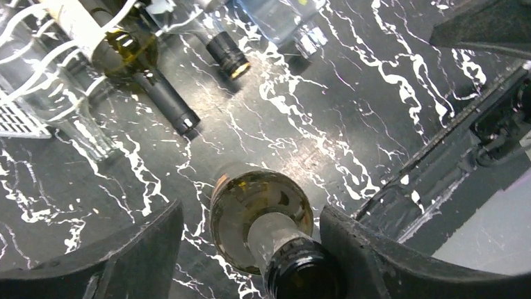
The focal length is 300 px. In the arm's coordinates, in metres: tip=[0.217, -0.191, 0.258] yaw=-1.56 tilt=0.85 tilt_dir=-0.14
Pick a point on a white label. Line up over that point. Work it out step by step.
White label: pixel (74, 19)
Going straight down, the gripper lands at: (239, 196)
Gap right in the image ~ -0.143 m
Gap up in the image ~ 0.157 m
Image right, in the arm's axes = (cos(yaw), sin(yaw)) = (cos(-1.56), sin(-1.56)) = (0.011, -1.000)
Image up, in the arm's axes = (-sin(yaw), cos(yaw)) = (1.000, 0.011)
Move = gap right * image right + gap up * image up = -0.143 * (0.011, -1.000) + 0.157 * (1.000, 0.011) = (0.155, 0.145) m
Target = tip + move = (0.217, -0.191) + (0.155, 0.145) = (0.372, -0.046) m
Length of the move = sqrt(0.155**2 + 0.145**2) = 0.212 m
Lined up already (within 0.02 m)? 0.212 >= 0.02, so no
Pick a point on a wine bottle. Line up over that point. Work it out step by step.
Wine bottle: pixel (121, 51)
Going straight down, the gripper lands at: (239, 196)
Gap right in the image ~ -0.104 m
Gap up in the image ~ 0.132 m
Image right, in the arm's axes = (cos(yaw), sin(yaw)) = (cos(-1.56), sin(-1.56)) = (0.011, -1.000)
Image up, in the arm's axes = (-sin(yaw), cos(yaw)) = (1.000, 0.011)
Move = gap right * image right + gap up * image up = -0.104 * (0.011, -1.000) + 0.132 * (1.000, 0.011) = (0.131, 0.105) m
Target = tip + move = (0.217, -0.191) + (0.131, 0.105) = (0.348, -0.086) m
Length of the move = sqrt(0.131**2 + 0.105**2) = 0.168 m
Lined up already (within 0.02 m)? 0.168 >= 0.02, so no
